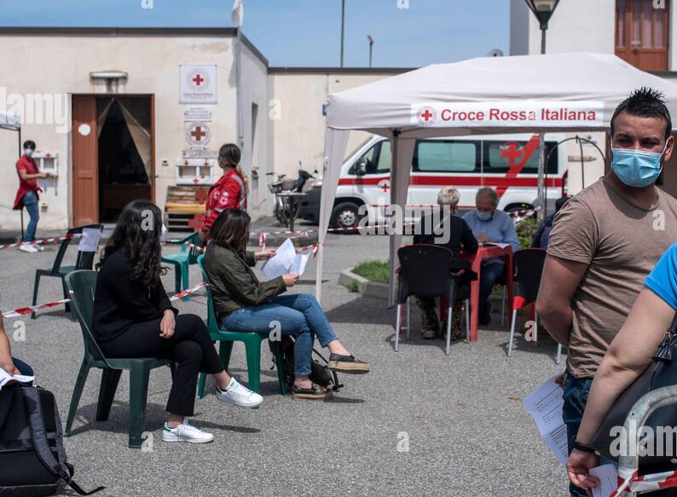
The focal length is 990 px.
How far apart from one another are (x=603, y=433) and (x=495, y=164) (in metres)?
17.7

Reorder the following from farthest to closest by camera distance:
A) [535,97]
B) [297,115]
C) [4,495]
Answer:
[297,115] > [535,97] > [4,495]

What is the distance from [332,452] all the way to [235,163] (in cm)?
560

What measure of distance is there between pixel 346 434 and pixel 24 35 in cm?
1828

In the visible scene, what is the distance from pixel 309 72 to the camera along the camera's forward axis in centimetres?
2645

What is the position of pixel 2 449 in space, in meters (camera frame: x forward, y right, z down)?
(4.91, -1.62, 0.97)

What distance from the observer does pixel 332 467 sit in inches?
213

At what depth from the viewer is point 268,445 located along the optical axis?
589 cm

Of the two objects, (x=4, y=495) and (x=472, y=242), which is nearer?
(x=4, y=495)

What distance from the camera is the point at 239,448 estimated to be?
5.81 m

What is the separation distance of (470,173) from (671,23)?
981 centimetres

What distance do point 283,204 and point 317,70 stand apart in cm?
472

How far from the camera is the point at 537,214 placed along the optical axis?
1525cm

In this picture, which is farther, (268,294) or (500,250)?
(500,250)

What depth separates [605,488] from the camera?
2630 millimetres

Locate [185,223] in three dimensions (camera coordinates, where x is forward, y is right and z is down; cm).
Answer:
(2083, -315, -51)

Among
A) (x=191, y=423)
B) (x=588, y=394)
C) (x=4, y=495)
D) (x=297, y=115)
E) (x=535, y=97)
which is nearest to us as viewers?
(x=588, y=394)

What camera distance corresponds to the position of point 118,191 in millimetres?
22610

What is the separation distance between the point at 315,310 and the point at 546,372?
6.83 feet

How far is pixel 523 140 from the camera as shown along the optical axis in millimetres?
19873

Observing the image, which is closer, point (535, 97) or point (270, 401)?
point (270, 401)

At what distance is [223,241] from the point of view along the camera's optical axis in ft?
23.3

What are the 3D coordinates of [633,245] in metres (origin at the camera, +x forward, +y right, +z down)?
(3.03, 0.91, -0.01)
